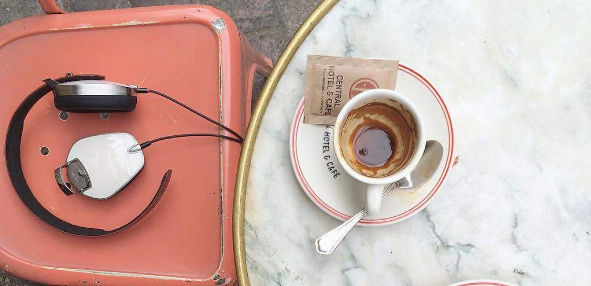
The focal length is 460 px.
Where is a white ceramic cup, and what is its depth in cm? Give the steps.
Position in the image: (390, 178)
Endpoints: (376, 215), (379, 88)
Size in the image = √((379 − 376)² + (215 − 88)²) = 127 px
Real size ≈ 8.6 cm
Distance = focal length × real size / size in the image = 460 × 8.6 / 127 = 31.1 cm
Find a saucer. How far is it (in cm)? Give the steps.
Position in the image: (352, 190)
Endpoints: (302, 188), (450, 124)
Size in the image = √((450 − 302)² + (188 − 124)²) = 161 px
Real size ≈ 12.6 cm
Distance = focal length × real size / size in the image = 460 × 12.6 / 161 = 36.0 cm
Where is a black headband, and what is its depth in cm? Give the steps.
Position in the image: (21, 177)
Endpoints: (12, 116), (109, 234)
Size in the image = √((109 − 12)² + (234 − 116)²) = 153 px
Real size ≈ 14.0 cm
Distance = focal length × real size / size in the image = 460 × 14.0 / 153 = 42.1 cm
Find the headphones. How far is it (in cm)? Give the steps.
Position in the image: (95, 161)
Endpoints: (10, 175), (198, 111)
Size in the image = √((198 − 10)² + (175 − 111)²) = 199 px
Real size ≈ 17.8 cm
Distance = focal length × real size / size in the image = 460 × 17.8 / 199 = 41.1 cm
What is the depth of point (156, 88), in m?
0.43
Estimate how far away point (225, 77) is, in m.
0.41
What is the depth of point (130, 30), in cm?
43.0
